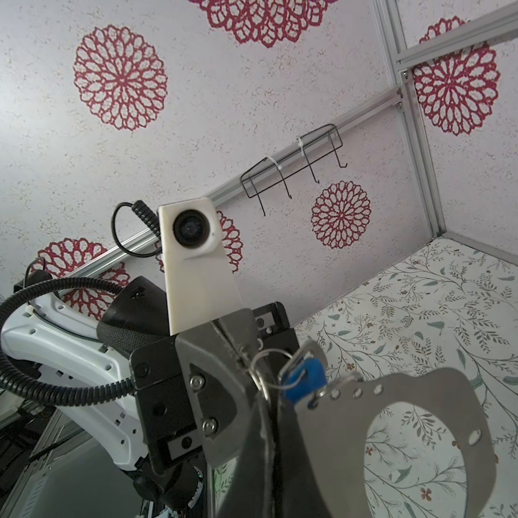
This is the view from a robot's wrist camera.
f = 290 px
In the left-right direction, the blue tag is displaced from the claw by 0.015 metres to the right.
